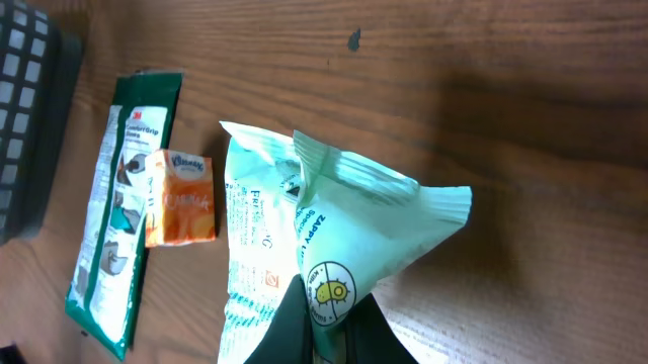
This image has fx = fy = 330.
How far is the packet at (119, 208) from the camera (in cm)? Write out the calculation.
True size ≈ 29.8 cm
Edge pixels: (95, 336), (145, 73)
Apparent size = sqrt((145 - 95)^2 + (336 - 73)^2) = 268 px
Depth = focal length * true size / apparent size = 330 * 29.8 / 268 = 36.7 cm
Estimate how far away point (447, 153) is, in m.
0.187
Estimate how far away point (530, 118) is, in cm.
16.6
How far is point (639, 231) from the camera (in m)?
0.140
